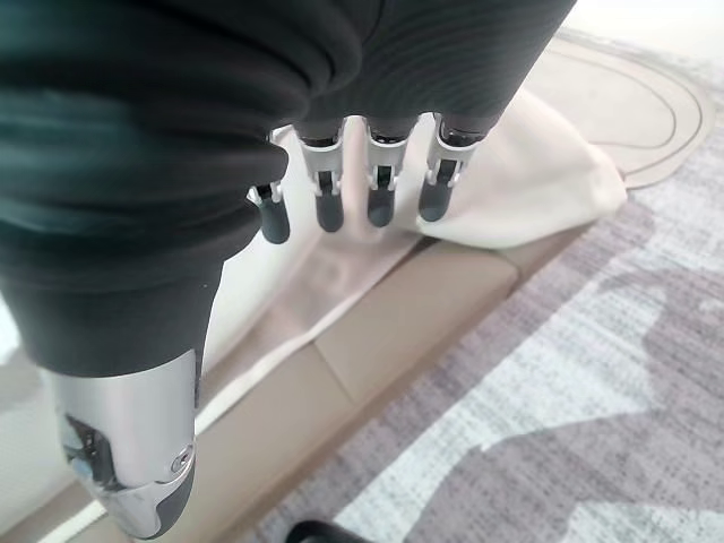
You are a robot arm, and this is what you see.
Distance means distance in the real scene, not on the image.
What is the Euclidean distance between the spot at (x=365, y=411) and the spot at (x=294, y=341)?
0.083 m.
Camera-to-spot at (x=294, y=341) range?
0.305 m.
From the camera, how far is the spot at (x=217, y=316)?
0.258 m.
